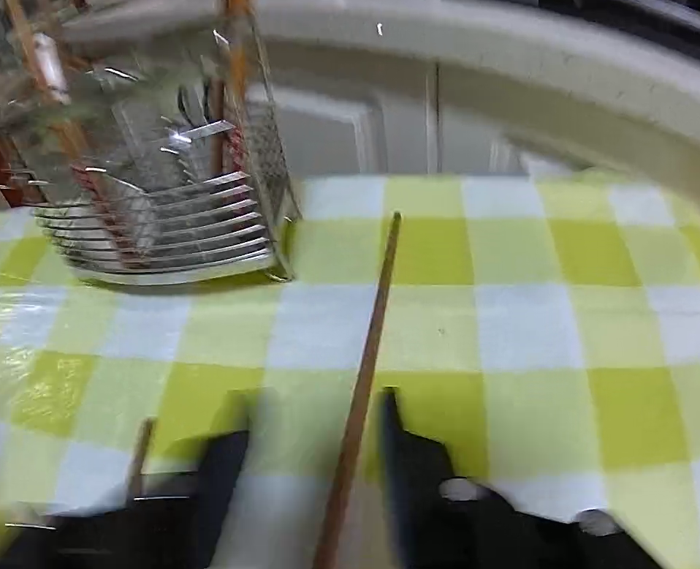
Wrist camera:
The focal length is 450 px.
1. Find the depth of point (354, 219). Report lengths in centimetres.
Around 30.2 centimetres.
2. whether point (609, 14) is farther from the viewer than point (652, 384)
yes
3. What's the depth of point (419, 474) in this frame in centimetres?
Approximately 8.3 centimetres.
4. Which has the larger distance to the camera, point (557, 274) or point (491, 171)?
Point (491, 171) is more distant.
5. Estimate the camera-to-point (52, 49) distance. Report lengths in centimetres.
Looks like 20.8 centimetres.
